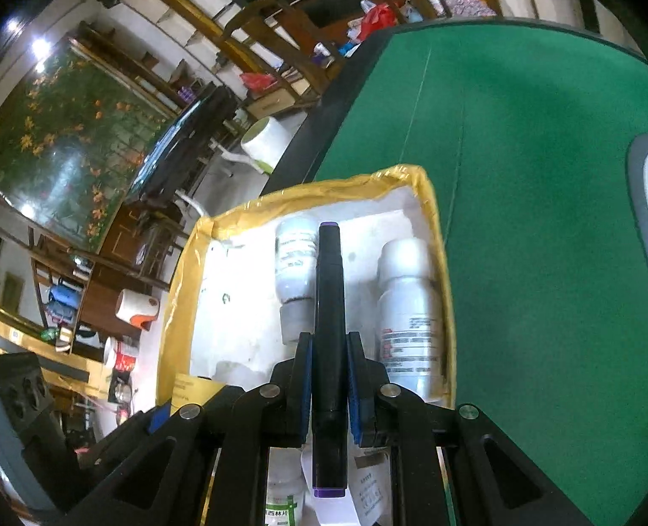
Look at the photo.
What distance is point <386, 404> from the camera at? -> 6.9 centimeters
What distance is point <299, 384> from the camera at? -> 7.8 centimeters
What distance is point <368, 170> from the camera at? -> 19.8 centimeters
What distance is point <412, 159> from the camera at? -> 17.9 centimeters
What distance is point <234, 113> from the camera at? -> 140.3 centimeters
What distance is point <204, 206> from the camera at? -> 217.0 centimeters
